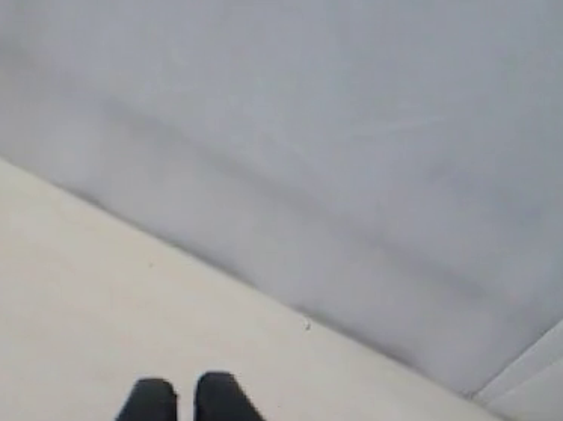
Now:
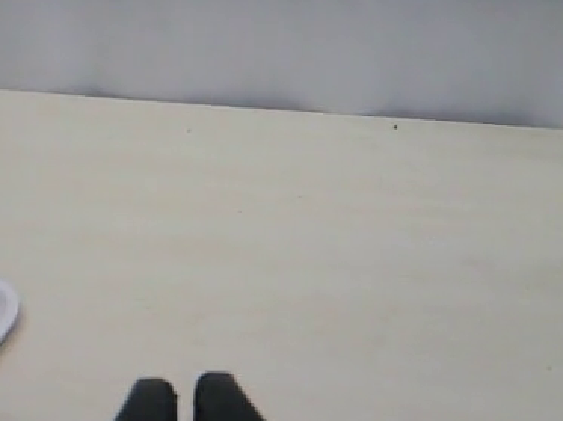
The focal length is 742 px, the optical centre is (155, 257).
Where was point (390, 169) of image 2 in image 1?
[287, 362]
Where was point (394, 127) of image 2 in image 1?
[307, 326]
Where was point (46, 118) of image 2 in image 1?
[42, 207]
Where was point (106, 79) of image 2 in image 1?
[103, 192]
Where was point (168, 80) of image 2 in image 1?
[150, 214]
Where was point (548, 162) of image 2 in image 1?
[407, 403]
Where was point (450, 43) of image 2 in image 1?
[372, 281]
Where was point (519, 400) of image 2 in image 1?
out of view
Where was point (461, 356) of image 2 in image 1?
out of view
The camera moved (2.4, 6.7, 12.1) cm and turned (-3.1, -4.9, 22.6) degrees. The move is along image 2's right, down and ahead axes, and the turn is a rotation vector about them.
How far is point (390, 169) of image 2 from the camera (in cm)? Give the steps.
Same point in image 1: (287, 362)
Lens distortion: small
Corrected for the turn = (287, 362) rotated by (3.1, 4.9, -22.6) degrees = (374, 252)
Disparity in y = 252 − 169 = 83 px
Pixels from centre = 252 − 257 = -5 px
Depth = (focal length × move down − pixels from centre × move ahead) ÷ disparity = (742 × 6.7 − (-5) × 12.1) ÷ 83 = (4971.4 − (-60.5)) ÷ 83 = 5031.9 ÷ 83 = 60.6 cm
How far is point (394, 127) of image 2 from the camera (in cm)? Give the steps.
Same point in image 1: (307, 326)
Lens distortion: small
Corrected for the turn = (307, 326) rotated by (3.1, 4.9, -22.6) degrees = (380, 210)
Disparity in y = 210 − 127 = 83 px
Pixels from centre = 210 − 257 = -47 px
Depth = (focal length × move down − pixels from centre × move ahead) ÷ disparity = (742 × 6.7 − (-47) × 12.1) ÷ 83 = (4971.4 − (-568.7)) ÷ 83 = 5540.1 ÷ 83 = 66.7 cm
